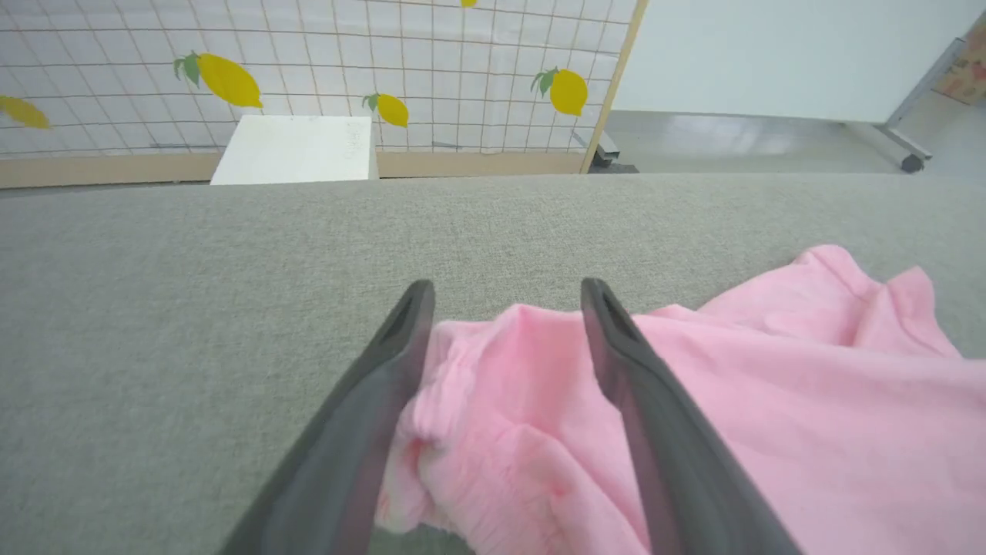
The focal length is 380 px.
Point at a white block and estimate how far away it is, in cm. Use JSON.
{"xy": [296, 149], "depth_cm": 61.2}
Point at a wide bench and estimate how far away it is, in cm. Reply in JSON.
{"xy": [154, 307], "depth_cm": 17.3}
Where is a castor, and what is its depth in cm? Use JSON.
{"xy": [912, 162], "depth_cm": 122.3}
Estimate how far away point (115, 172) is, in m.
0.682
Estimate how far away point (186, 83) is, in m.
0.594
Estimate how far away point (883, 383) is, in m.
0.154
